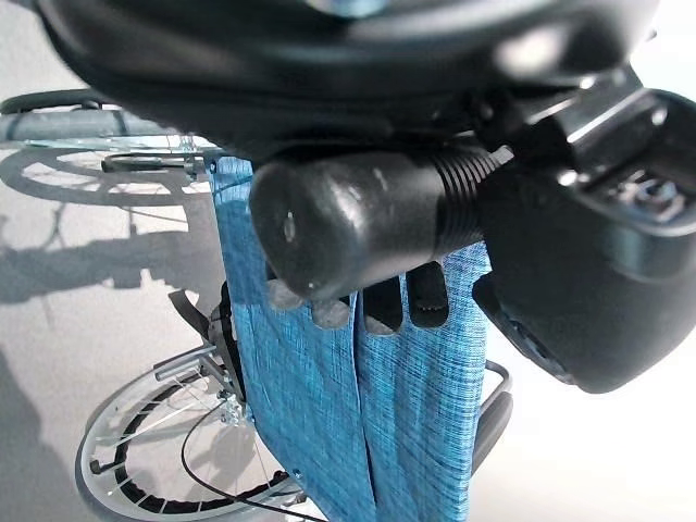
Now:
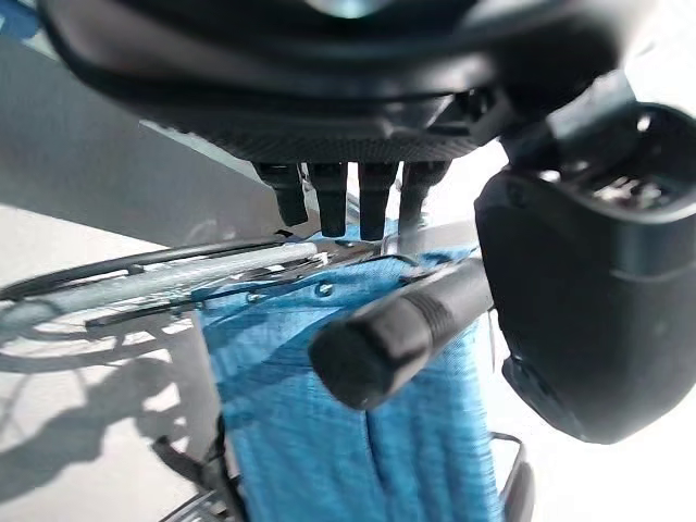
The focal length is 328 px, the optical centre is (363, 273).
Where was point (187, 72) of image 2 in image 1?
on the gripper
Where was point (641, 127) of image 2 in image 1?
on the gripper
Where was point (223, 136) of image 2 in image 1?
on the gripper
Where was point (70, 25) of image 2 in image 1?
on the gripper
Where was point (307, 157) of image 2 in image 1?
on the gripper
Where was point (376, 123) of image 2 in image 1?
on the gripper
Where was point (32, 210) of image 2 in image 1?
hidden
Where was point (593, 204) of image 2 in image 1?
on the gripper
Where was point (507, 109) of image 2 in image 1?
on the gripper
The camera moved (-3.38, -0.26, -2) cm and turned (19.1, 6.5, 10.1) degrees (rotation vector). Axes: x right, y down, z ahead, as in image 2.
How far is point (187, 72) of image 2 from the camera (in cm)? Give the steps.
In image 1: it moves with the camera, so can't triangulate
Depth by eye ~ 5.0 cm
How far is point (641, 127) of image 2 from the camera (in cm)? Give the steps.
In image 1: it moves with the camera, so can't triangulate
Depth by eye ~ 5.5 cm
